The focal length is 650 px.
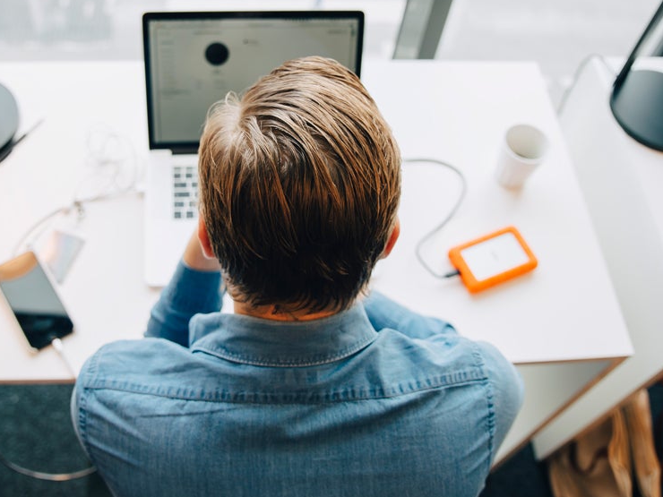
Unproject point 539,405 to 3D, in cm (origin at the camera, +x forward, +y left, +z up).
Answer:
(148, -45, -34)

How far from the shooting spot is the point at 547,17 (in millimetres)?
2264

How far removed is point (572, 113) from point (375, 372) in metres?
1.20

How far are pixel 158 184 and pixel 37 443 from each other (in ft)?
2.76

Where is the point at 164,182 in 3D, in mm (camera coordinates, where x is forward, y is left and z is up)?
(1203, 317, 125)

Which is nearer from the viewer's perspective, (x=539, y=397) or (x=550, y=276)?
(x=550, y=276)

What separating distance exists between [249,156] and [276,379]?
24cm

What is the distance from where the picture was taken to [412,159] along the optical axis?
4.35 feet

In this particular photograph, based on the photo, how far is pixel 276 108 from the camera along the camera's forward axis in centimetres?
67

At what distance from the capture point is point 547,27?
2274 millimetres

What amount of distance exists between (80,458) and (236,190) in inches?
48.7

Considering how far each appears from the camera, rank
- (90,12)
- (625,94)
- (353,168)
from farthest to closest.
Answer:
(90,12), (625,94), (353,168)

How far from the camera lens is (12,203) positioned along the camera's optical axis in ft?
3.81

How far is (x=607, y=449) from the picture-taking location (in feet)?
5.21

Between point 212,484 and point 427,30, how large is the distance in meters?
1.51

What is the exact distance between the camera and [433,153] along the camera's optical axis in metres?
1.35

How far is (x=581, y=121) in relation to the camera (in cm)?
162

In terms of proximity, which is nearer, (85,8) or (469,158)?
(469,158)

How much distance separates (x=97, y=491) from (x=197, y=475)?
56 cm

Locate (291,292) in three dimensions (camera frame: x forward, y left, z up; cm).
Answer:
(71, 4, -5)

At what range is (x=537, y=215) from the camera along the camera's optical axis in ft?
4.23

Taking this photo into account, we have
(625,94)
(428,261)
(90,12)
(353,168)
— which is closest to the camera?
(353,168)
